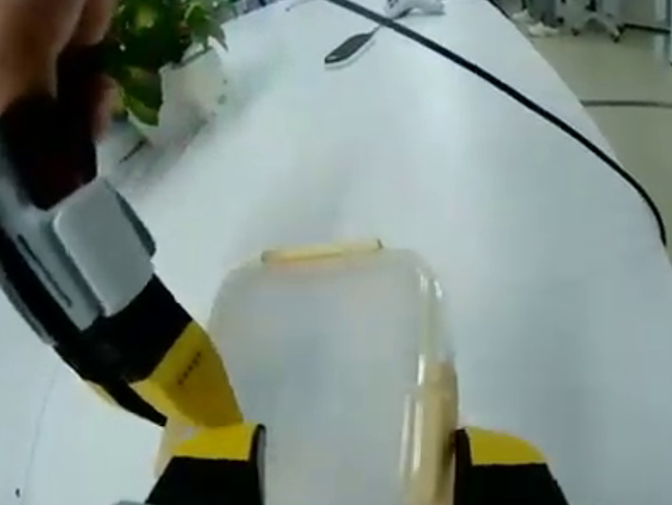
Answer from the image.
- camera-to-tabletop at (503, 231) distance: 22.9 centimeters
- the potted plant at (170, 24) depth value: 39.6 centimeters
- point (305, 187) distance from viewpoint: 33.2 centimeters
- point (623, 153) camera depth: 115.3 centimeters
